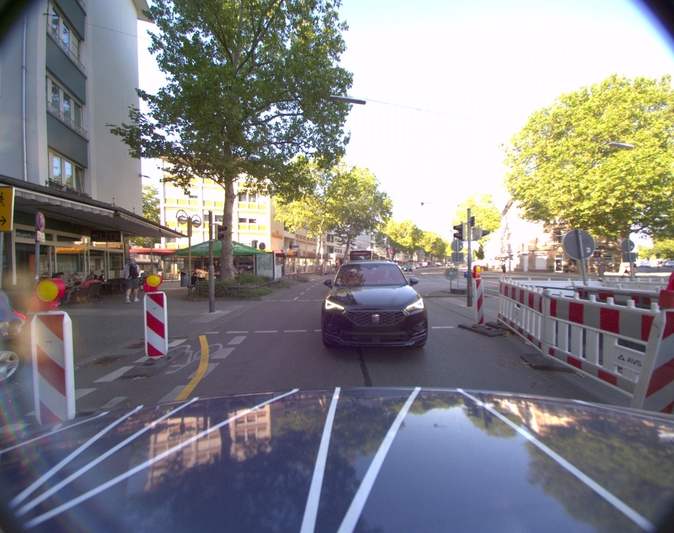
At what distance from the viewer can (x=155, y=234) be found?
49.6ft

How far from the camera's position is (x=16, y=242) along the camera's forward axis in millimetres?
8379

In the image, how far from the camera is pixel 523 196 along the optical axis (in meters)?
28.8

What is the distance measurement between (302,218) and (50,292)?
23303 mm

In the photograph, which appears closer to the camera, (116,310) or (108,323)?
(108,323)

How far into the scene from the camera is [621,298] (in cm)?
490

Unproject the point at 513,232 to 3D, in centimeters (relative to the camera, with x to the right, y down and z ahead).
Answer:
(3973, -836, 5378)

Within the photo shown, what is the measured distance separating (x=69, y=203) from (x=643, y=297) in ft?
48.7

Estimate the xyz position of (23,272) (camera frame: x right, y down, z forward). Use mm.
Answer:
(-11792, 109, 8870)

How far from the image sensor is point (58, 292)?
8.51 metres

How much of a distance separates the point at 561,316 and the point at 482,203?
60528 millimetres

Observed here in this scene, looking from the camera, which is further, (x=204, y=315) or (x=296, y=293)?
(x=296, y=293)

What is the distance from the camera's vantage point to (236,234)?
31105 mm

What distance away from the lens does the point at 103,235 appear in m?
12.0

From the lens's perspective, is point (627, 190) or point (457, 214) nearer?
point (627, 190)

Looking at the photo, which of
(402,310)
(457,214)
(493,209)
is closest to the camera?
(402,310)

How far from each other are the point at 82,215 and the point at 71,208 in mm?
2186

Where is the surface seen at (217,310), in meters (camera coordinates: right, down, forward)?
(-4.56, 1.55, 8.96)

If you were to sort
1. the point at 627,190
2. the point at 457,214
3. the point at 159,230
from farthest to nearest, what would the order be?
the point at 457,214
the point at 627,190
the point at 159,230

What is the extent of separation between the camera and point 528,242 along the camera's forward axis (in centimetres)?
4241

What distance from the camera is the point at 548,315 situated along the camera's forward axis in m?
3.34

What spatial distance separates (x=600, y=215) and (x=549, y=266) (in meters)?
12.4

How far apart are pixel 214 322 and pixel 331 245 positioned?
50593 millimetres
